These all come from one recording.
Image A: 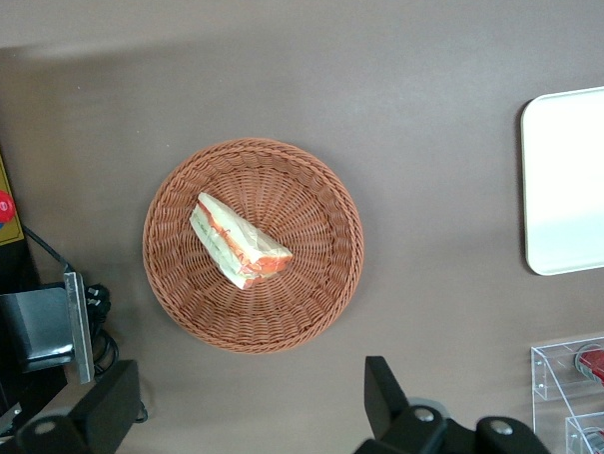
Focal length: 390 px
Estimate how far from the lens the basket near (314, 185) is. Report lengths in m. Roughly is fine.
0.52 m.

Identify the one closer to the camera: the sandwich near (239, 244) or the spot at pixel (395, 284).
The sandwich near (239, 244).

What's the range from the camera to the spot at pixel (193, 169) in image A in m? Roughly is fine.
0.50 m.

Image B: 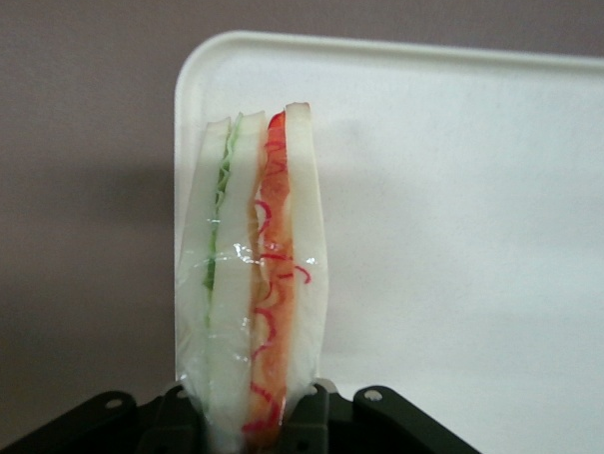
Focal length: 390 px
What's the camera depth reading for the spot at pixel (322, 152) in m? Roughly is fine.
0.21 m.

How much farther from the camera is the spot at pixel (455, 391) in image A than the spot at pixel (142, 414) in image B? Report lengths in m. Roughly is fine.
0.51 m.

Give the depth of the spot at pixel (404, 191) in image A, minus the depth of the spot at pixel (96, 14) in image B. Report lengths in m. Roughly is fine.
0.36 m.

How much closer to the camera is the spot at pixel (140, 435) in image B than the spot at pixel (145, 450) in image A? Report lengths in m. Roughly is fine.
0.52 m.

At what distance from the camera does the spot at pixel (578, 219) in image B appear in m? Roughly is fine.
0.21 m.

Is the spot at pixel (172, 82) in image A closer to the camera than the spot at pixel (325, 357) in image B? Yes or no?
No.

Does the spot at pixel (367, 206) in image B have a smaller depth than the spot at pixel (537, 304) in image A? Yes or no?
Yes.

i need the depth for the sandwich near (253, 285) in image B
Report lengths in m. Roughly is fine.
0.11 m.

